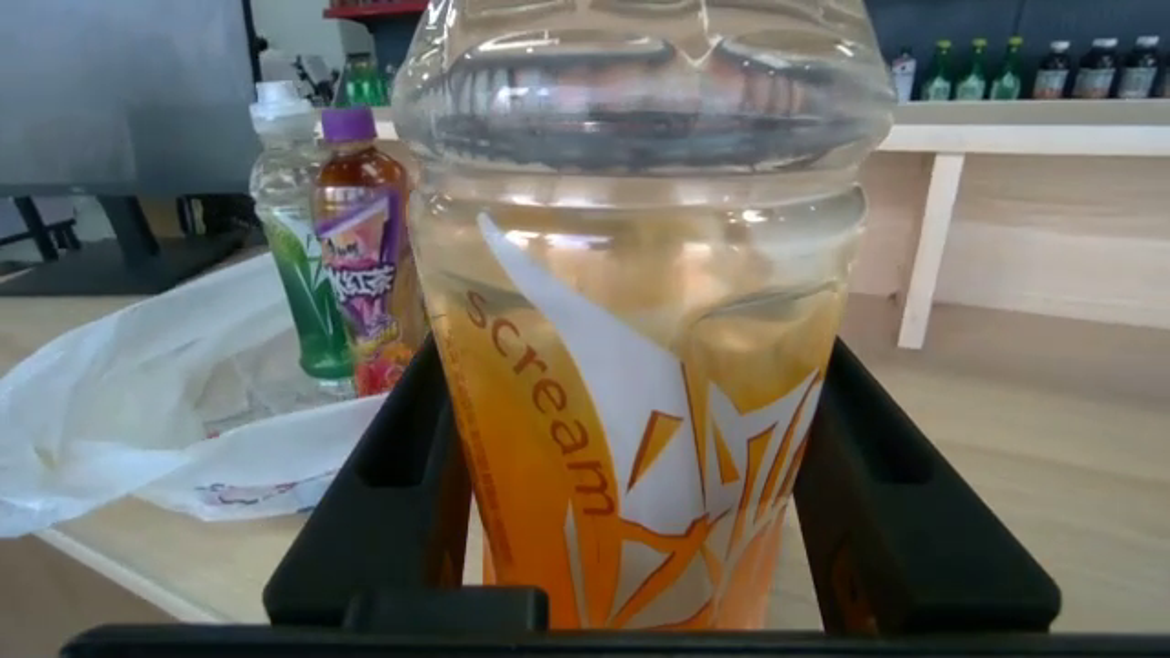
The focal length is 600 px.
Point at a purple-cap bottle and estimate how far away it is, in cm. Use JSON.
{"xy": [348, 121], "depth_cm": 34.2}
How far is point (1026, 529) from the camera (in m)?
0.319
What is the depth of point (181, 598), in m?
0.315
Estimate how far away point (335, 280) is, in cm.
37.3
